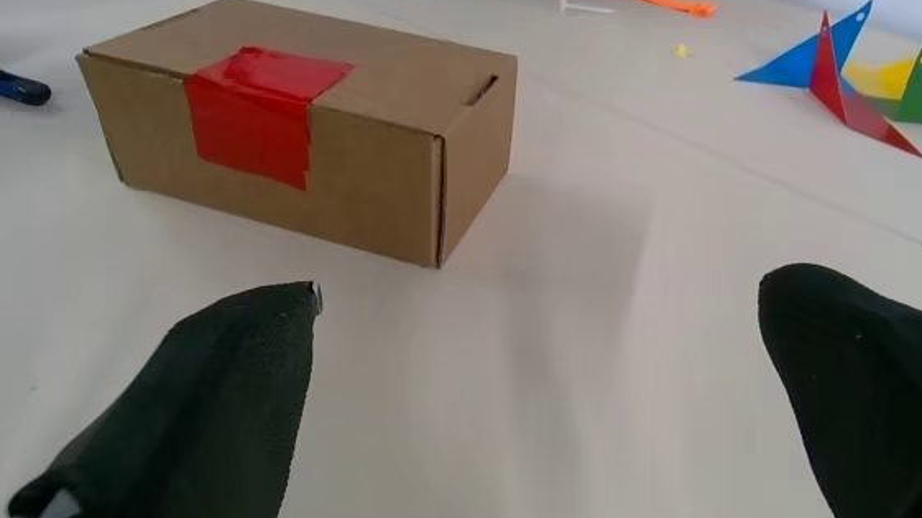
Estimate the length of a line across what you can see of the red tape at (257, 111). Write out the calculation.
Real size ≈ 4.8 cm
Endpoints: (240, 169), (276, 51)
Apparent size = sqrt((276 - 240)^2 + (169 - 51)^2) = 123 px
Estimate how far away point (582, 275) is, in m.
0.267
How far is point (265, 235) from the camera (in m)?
0.267
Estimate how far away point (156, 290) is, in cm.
23.4
